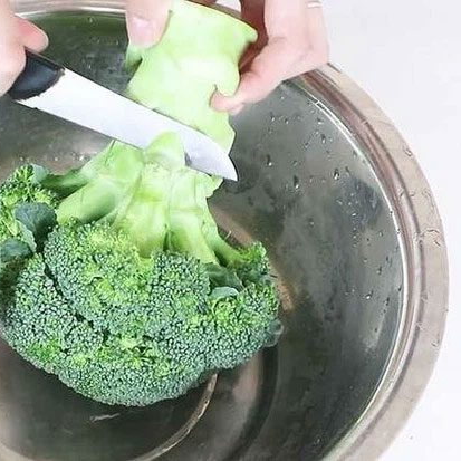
Query: Please compute the straight-line distance between the knife near (109, 113) and the black knife handle near (28, 76).
Result: 0.051 m.
Query: camera to the knife distance pls
Result: 0.774 m.
Query: I'm wondering how far point (397, 371) is from point (384, 25).
Result: 0.359 m.
Query: Could you estimate how far point (115, 6) is from the camera?
Result: 0.884 m.
Query: How far off is the broccoli floret near (128, 316) from whoever took this picture?
Result: 0.784 m.
